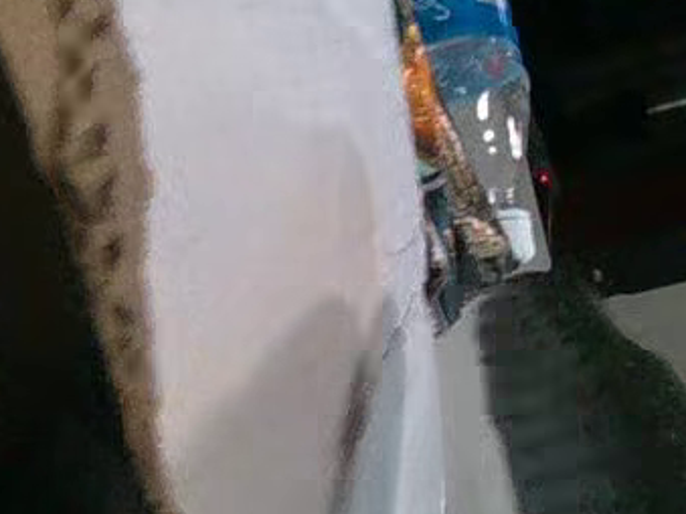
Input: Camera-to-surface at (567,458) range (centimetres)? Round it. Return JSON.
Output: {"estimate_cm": 8}
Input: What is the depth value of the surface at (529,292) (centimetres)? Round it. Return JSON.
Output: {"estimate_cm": 9}
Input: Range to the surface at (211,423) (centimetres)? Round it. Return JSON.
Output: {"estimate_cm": 8}
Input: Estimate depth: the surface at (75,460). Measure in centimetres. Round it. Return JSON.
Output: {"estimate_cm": 8}
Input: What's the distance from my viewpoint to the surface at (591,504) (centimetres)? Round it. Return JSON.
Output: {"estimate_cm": 7}
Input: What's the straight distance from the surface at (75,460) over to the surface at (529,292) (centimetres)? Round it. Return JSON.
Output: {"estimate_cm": 5}
